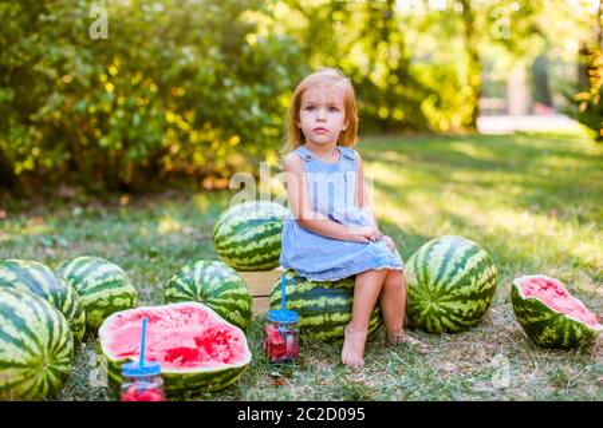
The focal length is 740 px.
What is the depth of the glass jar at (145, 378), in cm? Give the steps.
Edge pixels: (121, 383), (163, 383)
True size ≈ 14.5 cm
Apparent size = 163 - 121 = 42 px
Depth = focal length * true size / apparent size = 740 * 14.5 / 42 = 255.5 cm
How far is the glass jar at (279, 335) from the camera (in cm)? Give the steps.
Edge pixels: (281, 308), (281, 362)
True size ≈ 22.8 cm
Apparent size = 362 - 308 = 54 px
Depth = focal length * true size / apparent size = 740 * 22.8 / 54 = 312.4 cm
